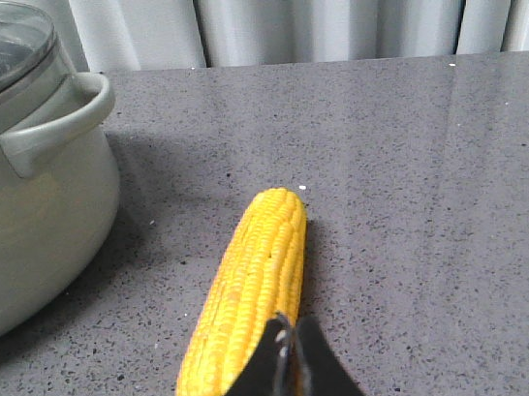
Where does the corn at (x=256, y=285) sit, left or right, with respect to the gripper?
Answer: Left.
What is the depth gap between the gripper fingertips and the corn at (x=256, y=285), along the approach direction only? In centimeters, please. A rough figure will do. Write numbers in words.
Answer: Twelve centimetres.
